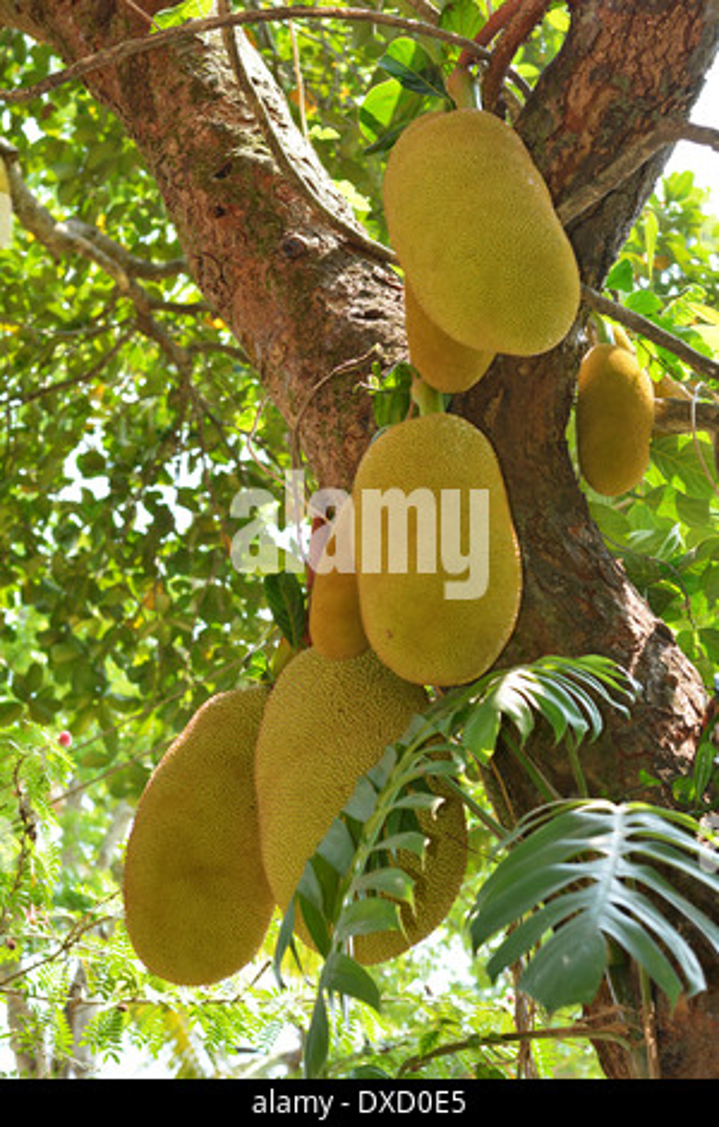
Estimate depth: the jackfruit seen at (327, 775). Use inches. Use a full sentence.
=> The camera sees the jackfruit seen at (327, 775) at a depth of 105.4 in.
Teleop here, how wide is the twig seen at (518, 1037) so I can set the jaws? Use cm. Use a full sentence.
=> The estimated width of the twig seen at (518, 1037) is 1.2 cm.
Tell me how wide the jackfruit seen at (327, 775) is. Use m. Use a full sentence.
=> The real width of the jackfruit seen at (327, 775) is roughly 0.287 m.
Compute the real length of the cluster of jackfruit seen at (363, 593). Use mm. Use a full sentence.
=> The span of the cluster of jackfruit seen at (363, 593) along its longest direction is 1253 mm.
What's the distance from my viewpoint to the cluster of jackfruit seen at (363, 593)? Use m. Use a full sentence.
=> The cluster of jackfruit seen at (363, 593) sits 2.554 m from the camera.
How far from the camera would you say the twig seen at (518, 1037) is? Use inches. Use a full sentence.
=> Seen from the camera, the twig seen at (518, 1037) lies at a depth of 86.5 in.
